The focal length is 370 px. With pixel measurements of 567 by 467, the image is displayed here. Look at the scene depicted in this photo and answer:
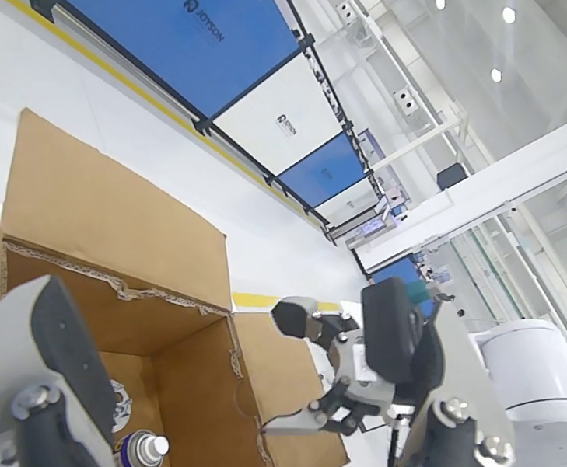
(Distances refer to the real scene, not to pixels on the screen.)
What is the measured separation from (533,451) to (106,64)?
2715mm

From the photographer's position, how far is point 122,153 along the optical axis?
1994 mm

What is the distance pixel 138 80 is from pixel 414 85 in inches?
216.42

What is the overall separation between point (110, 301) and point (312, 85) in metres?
3.280

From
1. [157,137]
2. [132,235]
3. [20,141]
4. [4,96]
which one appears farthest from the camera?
[157,137]

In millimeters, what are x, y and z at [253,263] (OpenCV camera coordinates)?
(-223, 227, 2850)

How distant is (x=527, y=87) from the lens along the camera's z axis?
21.278 ft

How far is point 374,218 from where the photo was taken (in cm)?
633.4

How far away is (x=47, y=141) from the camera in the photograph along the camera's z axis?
0.313 metres

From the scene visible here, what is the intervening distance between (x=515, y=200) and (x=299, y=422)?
20.891 ft

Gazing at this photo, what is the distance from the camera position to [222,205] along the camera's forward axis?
2869 millimetres

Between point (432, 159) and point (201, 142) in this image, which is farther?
point (432, 159)

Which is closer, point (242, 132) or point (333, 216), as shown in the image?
point (242, 132)

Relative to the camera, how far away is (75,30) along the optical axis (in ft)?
7.186

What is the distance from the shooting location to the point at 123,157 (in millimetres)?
1978

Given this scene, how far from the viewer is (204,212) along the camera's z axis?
253.8 cm

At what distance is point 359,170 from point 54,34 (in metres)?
3.726

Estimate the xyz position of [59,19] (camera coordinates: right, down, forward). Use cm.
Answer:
(-125.4, -120.3, 208.8)

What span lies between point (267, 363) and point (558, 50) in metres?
7.837

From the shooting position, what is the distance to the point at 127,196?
0.387 m

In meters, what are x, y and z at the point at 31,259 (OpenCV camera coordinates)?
(-0.204, 0.019, 0.280)

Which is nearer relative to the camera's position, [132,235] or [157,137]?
[132,235]

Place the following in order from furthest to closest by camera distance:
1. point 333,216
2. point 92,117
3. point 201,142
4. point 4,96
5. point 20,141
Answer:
1. point 333,216
2. point 201,142
3. point 92,117
4. point 4,96
5. point 20,141
